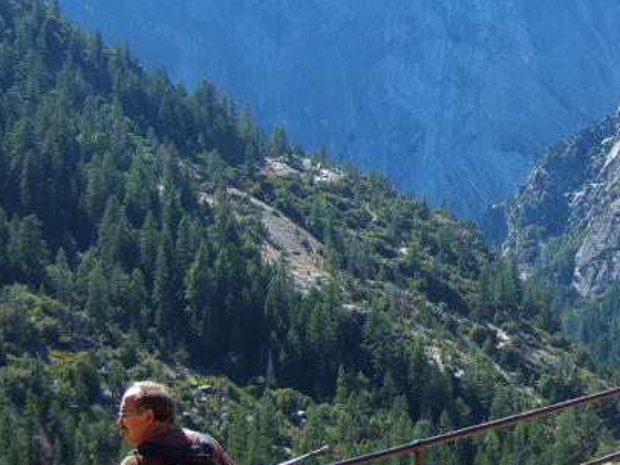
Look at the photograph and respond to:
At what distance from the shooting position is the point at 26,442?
69404 millimetres

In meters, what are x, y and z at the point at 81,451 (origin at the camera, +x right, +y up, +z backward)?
(-14.56, -14.17, -71.62)

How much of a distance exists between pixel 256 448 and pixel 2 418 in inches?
636

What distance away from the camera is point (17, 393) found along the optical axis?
3189 inches

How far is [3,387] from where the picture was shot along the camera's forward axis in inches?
3113

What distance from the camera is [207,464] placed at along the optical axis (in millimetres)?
7260

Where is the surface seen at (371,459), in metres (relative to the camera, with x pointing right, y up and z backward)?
(0.50, -1.82, -8.59)

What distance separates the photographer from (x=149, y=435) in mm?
7330

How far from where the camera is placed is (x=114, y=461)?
73.7m

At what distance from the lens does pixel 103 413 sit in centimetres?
8291

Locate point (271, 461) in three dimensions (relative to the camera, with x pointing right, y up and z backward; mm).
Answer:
(-2474, -15664, -74265)

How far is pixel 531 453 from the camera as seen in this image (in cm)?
7428

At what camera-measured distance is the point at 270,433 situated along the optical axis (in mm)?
78533
